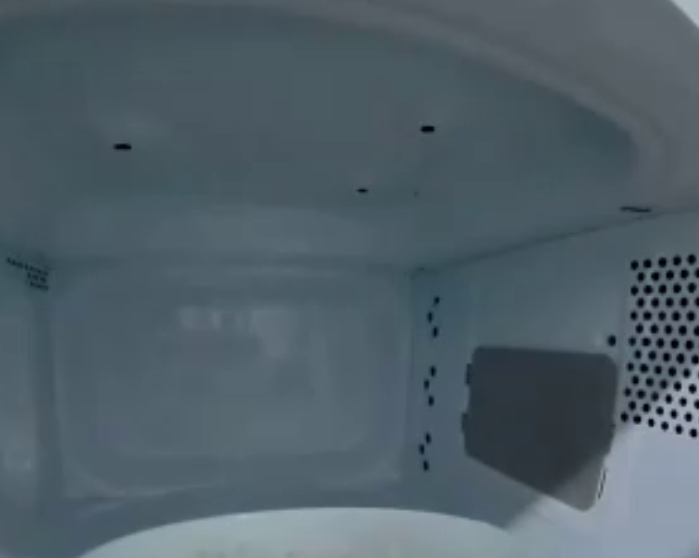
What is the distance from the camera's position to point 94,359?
0.225 metres

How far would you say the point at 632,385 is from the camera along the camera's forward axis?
134mm

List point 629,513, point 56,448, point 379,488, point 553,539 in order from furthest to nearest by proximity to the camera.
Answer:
point 379,488, point 56,448, point 553,539, point 629,513

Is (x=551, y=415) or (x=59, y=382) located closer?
(x=551, y=415)

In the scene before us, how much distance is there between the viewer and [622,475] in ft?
0.417

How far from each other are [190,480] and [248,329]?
0.405 feet

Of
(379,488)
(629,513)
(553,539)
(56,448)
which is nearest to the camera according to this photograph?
(629,513)

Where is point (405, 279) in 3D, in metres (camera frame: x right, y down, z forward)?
(0.044, -0.001, 0.311)

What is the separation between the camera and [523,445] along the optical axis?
183 mm

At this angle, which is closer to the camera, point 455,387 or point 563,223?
point 563,223

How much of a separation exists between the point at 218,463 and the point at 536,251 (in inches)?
9.85

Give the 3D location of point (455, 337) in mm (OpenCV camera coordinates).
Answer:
(72, 37, 258)

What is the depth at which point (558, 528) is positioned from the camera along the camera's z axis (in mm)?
146

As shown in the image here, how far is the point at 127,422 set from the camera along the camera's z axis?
0.227 metres

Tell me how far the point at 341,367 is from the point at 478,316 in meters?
0.109

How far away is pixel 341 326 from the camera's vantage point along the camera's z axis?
0.291 m

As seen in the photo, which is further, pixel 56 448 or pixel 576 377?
pixel 56 448

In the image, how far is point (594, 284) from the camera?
16.1 centimetres

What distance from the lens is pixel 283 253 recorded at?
257 mm

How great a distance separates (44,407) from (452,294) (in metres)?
0.292

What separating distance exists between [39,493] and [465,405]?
0.956 feet

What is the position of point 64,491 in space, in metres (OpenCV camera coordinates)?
(-0.200, 0.136, 0.192)

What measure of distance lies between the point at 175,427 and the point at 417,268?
8.51 inches
